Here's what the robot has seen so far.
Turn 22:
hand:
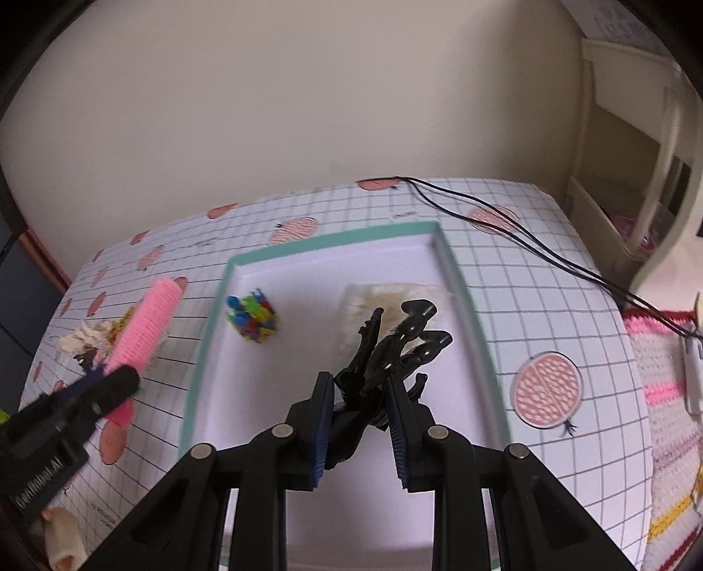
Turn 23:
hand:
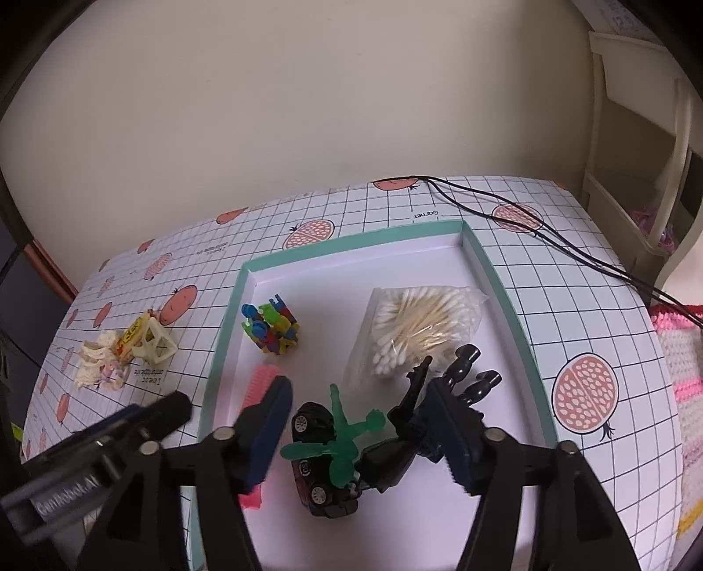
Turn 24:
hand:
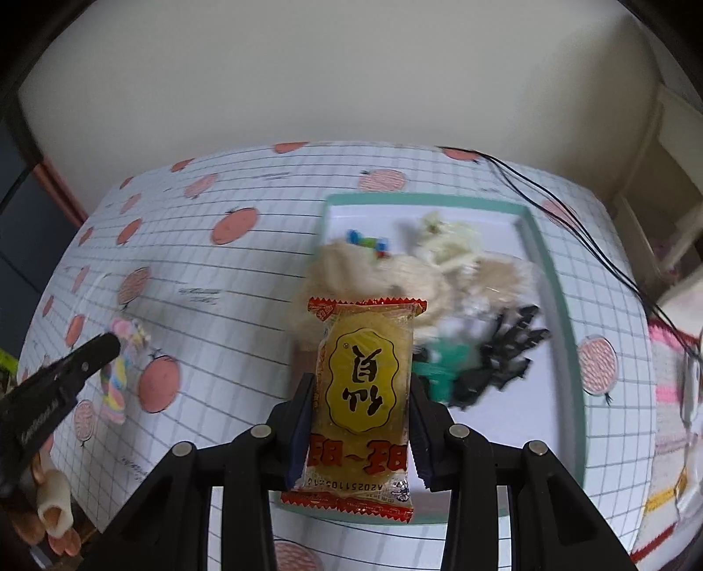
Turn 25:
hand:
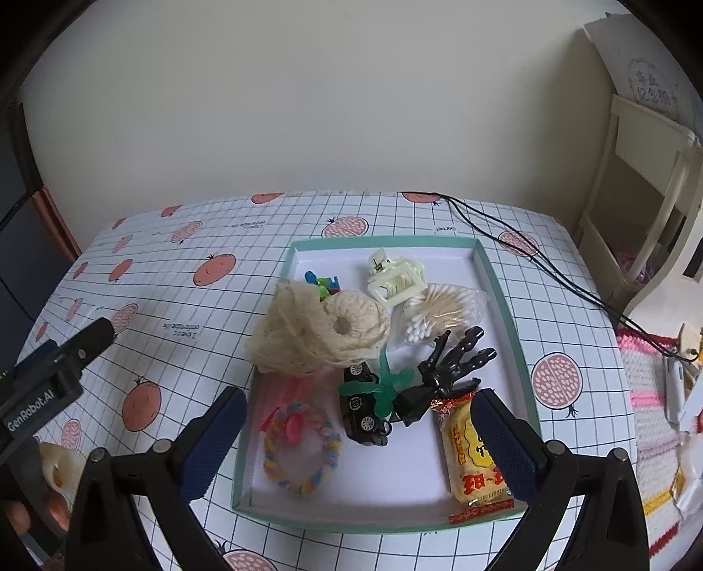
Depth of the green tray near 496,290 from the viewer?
Approx. 25.4 centimetres
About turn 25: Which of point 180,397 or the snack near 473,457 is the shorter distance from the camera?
The snack near 473,457
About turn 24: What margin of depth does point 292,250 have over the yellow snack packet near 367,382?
Approx. 18.0 centimetres
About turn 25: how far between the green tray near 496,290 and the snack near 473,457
Approx. 17.0 centimetres
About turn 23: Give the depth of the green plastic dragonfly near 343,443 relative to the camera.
Approx. 13.6 centimetres
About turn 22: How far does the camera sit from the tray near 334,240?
Approx. 27.3 centimetres
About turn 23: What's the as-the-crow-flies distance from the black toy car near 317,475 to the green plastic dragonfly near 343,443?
Approx. 2.3 centimetres
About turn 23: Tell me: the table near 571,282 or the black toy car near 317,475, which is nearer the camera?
The black toy car
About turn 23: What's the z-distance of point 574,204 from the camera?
Approx. 26.5 centimetres
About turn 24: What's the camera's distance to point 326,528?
Approx. 15.3 centimetres
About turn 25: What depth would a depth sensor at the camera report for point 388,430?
Approx. 19.2 centimetres
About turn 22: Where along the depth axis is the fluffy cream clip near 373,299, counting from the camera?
Approx. 21.0 centimetres
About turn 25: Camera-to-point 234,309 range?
Approx. 30.0 centimetres
